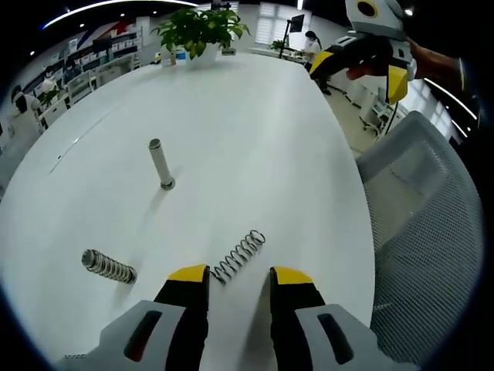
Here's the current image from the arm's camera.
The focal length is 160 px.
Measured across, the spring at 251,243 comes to 16 mm.
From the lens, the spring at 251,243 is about 137 mm away.
